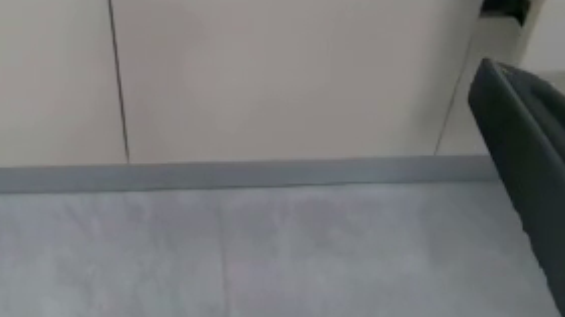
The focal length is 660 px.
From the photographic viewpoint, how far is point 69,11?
26.68 inches

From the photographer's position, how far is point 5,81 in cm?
73.3

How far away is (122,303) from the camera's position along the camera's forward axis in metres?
0.853

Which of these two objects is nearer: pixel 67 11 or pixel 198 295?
pixel 67 11

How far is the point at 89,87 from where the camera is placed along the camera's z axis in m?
0.763

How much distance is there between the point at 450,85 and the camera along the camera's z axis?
2.771 feet

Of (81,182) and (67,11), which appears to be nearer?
(67,11)

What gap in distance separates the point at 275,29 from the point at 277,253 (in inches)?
13.31

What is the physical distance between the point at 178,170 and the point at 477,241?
437 mm

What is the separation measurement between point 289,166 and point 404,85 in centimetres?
22.9

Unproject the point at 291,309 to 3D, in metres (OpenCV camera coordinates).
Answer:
(0.009, 0.198, 0.879)

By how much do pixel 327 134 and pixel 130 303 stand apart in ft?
1.131

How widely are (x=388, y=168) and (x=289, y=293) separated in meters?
0.255

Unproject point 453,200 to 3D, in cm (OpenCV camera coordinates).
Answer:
(24.9, 6.1, 102.2)

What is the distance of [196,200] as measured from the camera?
0.971 metres

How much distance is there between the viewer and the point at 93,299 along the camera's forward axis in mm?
852

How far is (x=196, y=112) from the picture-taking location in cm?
81.7

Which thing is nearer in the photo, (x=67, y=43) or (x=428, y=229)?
(x=67, y=43)

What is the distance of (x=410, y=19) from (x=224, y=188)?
38.6 centimetres

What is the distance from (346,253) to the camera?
0.944 metres

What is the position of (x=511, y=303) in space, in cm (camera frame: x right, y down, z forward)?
(29.6, 19.0, 92.1)
